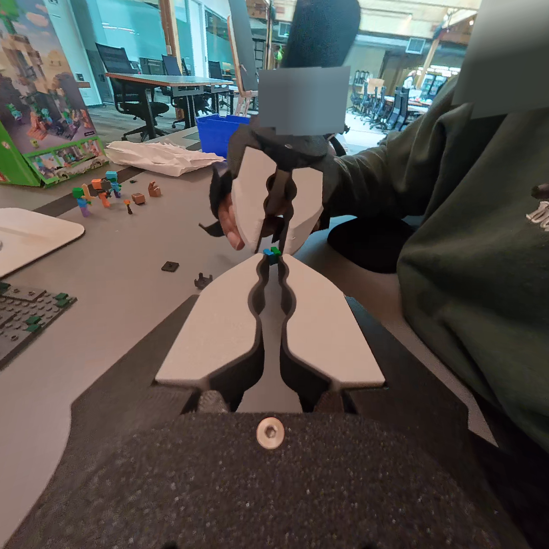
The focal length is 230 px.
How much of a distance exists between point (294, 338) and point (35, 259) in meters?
0.375

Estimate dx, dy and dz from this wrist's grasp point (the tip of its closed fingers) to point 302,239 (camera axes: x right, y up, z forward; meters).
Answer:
(0.021, 0.015, 0.016)

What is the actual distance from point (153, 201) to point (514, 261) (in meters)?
0.512

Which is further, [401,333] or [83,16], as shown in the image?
[83,16]

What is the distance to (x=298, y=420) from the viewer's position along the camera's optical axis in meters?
0.051

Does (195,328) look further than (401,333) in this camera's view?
No

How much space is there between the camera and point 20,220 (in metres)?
0.344

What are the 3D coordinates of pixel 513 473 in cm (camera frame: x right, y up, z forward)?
(15.9, -13.2, 15.3)

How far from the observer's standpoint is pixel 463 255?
0.228 meters

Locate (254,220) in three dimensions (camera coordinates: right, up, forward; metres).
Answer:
(-0.013, 0.035, 0.149)

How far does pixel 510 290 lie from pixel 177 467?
25.4 cm

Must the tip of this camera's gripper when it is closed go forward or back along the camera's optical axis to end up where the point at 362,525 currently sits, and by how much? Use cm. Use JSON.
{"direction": "back", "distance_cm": 10.6}

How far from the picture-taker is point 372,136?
4540mm

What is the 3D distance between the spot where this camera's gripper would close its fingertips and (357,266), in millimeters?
237

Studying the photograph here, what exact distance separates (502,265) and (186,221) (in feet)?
1.334

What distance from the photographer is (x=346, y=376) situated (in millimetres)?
65

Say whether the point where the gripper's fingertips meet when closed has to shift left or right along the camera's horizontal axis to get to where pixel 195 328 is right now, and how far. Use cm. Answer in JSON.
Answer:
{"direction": "left", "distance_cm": 2.6}

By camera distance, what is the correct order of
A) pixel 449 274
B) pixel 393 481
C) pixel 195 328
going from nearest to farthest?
pixel 393 481, pixel 195 328, pixel 449 274

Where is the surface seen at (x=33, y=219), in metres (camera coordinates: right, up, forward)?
(-0.365, 0.084, 0.349)

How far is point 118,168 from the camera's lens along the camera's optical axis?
558 millimetres

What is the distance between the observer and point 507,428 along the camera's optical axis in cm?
18.7

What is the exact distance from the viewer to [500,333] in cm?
18.7

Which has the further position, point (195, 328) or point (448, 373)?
point (448, 373)

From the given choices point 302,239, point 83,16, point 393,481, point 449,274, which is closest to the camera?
point 393,481

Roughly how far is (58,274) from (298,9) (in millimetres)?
343

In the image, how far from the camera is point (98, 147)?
541 mm

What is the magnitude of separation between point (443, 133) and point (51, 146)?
2.140 ft
